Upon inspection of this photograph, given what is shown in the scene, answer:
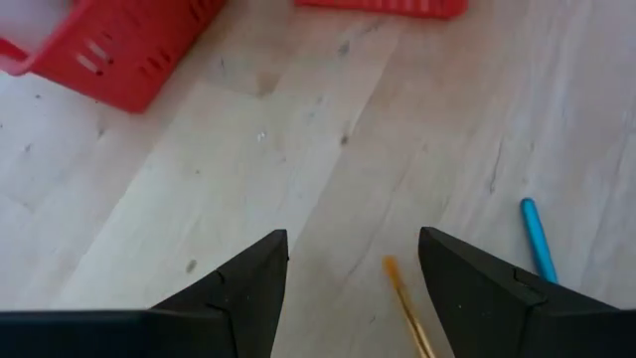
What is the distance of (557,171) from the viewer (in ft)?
0.387

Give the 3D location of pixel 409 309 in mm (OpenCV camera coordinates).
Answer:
(32, 46, 114)

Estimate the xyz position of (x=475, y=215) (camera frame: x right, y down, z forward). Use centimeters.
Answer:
(5.8, 1.2, 12.0)

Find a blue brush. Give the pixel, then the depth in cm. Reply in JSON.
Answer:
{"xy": [538, 239], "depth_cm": 11.0}

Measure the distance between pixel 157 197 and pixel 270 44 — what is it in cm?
9.8

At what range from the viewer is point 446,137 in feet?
0.434

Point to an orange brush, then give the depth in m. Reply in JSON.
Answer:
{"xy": [407, 308], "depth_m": 0.115}

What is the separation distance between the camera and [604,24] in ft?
0.434

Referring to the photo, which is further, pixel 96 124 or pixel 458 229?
pixel 96 124

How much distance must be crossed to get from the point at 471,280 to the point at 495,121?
0.266ft

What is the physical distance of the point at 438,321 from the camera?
11.1 centimetres

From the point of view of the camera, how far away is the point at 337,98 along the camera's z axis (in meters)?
0.151

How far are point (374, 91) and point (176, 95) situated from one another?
0.354 feet

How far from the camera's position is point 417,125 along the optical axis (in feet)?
0.449

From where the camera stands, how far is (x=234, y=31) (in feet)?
0.598

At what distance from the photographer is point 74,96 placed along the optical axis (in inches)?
7.73

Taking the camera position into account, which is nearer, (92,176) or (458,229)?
(458,229)

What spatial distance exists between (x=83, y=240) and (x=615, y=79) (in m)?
0.245

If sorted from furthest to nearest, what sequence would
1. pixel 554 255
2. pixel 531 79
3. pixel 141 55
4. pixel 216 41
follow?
pixel 216 41
pixel 141 55
pixel 531 79
pixel 554 255
